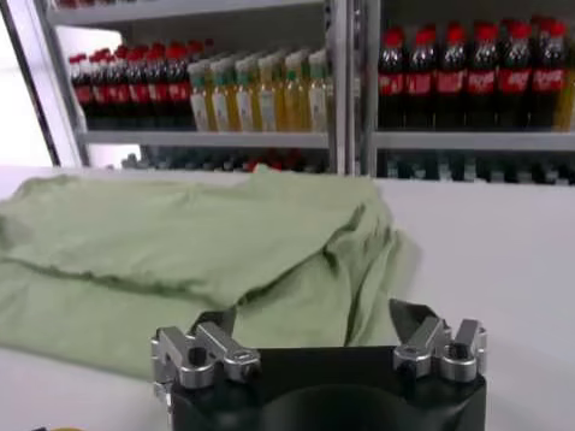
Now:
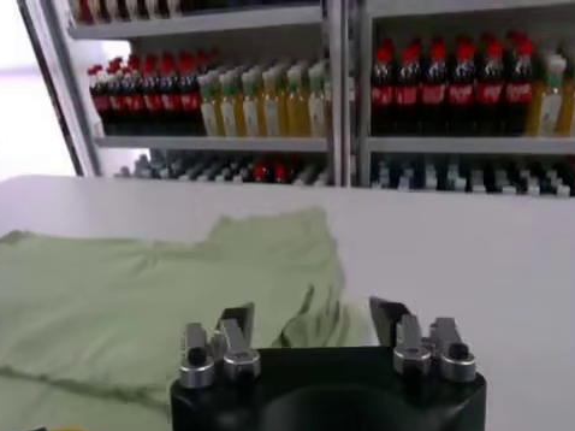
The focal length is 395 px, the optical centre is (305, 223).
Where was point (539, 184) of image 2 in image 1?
hidden
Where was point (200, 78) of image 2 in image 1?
[190, 67]
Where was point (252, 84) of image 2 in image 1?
[246, 73]
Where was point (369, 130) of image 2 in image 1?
[376, 124]
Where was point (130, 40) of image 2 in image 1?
[120, 30]
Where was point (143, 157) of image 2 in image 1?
[132, 155]
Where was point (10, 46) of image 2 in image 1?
[0, 41]
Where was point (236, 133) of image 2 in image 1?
[229, 127]
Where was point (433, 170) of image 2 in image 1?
[448, 170]
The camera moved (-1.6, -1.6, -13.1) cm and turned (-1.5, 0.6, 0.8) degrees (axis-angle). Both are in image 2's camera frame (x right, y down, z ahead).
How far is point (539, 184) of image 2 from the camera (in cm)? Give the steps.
Same point in image 1: hidden, so can't triangulate
Estimated depth ≈ 115.4 cm
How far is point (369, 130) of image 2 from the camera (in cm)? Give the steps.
Same point in image 1: (376, 124)
Lens distortion: small
With the camera's turn undone = (376, 124) rotated by (1.5, -0.6, -0.8) degrees = (371, 112)
Parallax in y = 112 - 130 = -18 px
Pixels from centre = 112 - 223 = -111 px
Depth = (focal length × move down - pixels from centre × move ahead) / parallax = (395 × (-1.6) - (-111) × (-13.1)) / (-18) = (-632 - 1454.1) / (-18) = -2086.1 / (-18) = 115.9 cm
